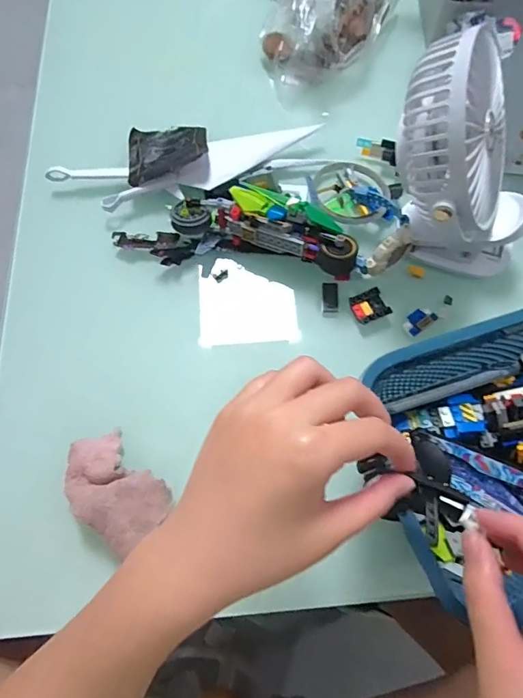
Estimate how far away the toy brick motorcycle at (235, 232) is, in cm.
44.1
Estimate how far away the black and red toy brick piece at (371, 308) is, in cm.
43.7
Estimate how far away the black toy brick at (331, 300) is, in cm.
44.8
